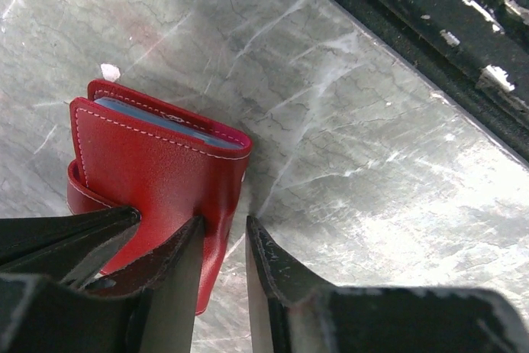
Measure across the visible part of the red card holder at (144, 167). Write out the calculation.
True size ≈ 8.1 cm
Edges: (69, 165), (230, 226)
Size in pixels = sqrt((230 - 69)^2 + (226 - 165)^2) = 172 px
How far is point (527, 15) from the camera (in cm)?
8.6
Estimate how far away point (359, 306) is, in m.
0.032
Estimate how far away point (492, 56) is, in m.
0.092
